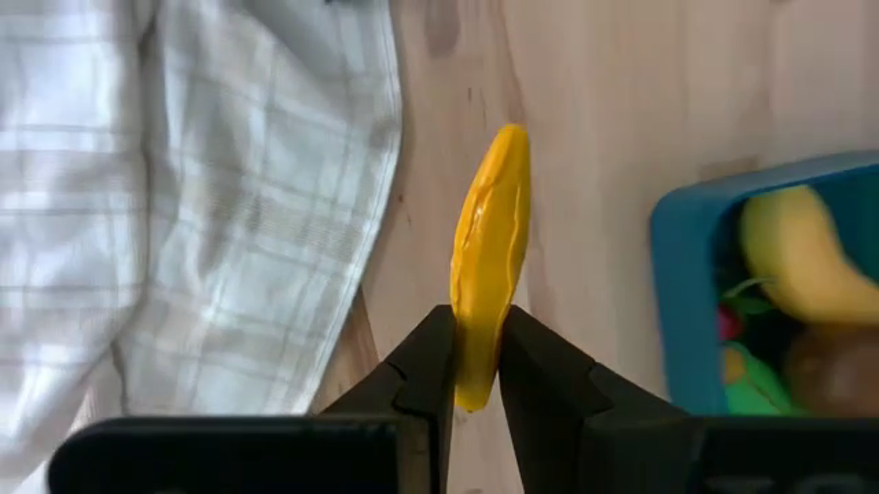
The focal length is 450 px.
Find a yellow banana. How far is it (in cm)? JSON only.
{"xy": [496, 213], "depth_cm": 9.0}
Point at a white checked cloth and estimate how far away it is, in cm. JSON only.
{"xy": [199, 111], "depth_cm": 21.1}
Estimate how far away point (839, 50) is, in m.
0.21
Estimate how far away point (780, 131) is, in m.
0.22
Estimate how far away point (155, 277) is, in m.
0.23
